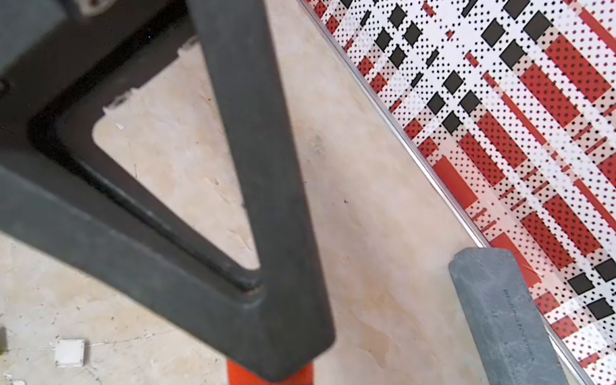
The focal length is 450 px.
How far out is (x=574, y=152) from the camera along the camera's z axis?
50.1cm

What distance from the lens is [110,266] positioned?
0.069 meters

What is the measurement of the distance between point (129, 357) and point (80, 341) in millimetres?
35

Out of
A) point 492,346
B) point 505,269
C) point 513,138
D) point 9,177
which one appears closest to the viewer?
point 9,177

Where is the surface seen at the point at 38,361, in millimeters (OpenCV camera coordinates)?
(-181, 106, 281)

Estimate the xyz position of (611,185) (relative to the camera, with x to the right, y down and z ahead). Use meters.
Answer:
(0.299, -0.003, 0.483)

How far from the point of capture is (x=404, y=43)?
61.8cm

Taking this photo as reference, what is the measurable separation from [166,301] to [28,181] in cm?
2.7

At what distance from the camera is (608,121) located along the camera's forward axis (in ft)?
1.547

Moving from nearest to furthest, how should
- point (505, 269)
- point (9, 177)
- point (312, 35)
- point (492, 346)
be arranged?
point (9, 177)
point (492, 346)
point (505, 269)
point (312, 35)

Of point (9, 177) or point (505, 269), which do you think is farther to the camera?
point (505, 269)

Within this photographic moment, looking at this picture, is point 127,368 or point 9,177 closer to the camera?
point 9,177

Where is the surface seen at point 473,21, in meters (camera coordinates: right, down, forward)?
(0.182, -0.174, 0.545)

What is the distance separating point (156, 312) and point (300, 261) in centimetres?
2.6

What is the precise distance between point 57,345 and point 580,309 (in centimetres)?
53.8

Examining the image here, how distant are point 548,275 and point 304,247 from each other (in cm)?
55.8

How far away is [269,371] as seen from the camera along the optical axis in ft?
0.261

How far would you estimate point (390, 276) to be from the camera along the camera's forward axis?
455mm

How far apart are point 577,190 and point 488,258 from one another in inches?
4.74

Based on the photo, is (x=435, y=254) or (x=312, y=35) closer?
(x=435, y=254)

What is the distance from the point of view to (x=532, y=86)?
0.516 m

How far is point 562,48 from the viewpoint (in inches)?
19.14

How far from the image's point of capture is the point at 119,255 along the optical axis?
0.069m
